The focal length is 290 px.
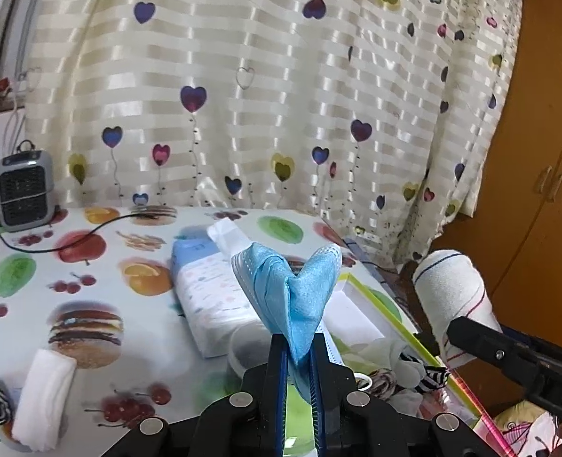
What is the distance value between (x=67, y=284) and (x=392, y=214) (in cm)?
93.7

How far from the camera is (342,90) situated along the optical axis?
0.655m

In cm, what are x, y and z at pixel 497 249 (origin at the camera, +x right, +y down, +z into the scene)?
(73.1, 4.6, 78.1)

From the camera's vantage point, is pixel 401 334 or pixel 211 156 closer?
pixel 401 334

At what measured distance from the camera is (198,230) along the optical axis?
494 millimetres

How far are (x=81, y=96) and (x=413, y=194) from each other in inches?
40.06

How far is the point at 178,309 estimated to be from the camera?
0.321 metres

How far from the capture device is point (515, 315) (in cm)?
68.9

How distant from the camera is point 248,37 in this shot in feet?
1.713

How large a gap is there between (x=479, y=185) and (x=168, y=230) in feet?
3.241

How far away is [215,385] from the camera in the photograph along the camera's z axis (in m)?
0.243

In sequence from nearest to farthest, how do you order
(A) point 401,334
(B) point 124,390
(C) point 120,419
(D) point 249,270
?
1. (D) point 249,270
2. (C) point 120,419
3. (B) point 124,390
4. (A) point 401,334

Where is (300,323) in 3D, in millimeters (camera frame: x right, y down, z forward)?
(7, 36, 106)

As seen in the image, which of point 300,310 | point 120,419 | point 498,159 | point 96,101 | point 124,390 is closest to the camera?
point 300,310

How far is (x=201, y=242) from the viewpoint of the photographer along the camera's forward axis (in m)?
0.339

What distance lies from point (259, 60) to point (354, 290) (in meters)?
0.514

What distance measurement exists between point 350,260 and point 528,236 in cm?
68.1

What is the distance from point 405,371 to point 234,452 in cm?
24.7

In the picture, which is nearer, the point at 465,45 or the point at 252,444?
the point at 252,444

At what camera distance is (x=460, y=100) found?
2.448 feet

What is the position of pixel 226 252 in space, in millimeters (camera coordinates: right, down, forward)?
(-60, 26, 314)

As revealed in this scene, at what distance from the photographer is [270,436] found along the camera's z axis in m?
0.062

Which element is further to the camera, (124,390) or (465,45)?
(465,45)
